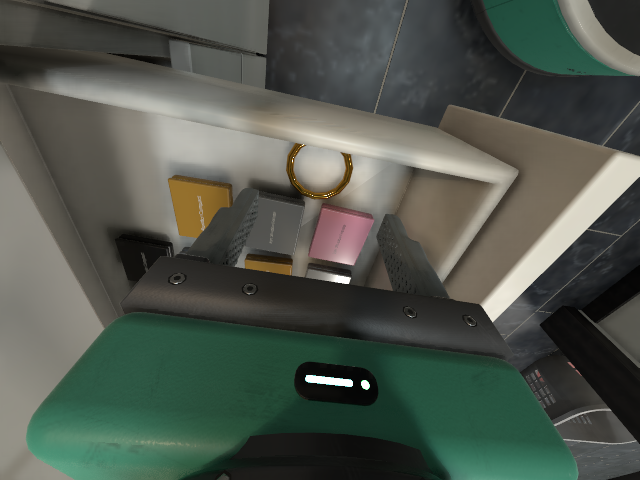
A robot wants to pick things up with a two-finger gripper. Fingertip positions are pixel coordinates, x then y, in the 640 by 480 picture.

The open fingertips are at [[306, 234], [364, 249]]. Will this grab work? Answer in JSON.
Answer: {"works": true}

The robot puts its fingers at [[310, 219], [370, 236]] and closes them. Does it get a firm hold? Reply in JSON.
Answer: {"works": true}

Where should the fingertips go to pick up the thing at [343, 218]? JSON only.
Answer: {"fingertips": [[308, 226], [367, 242]]}

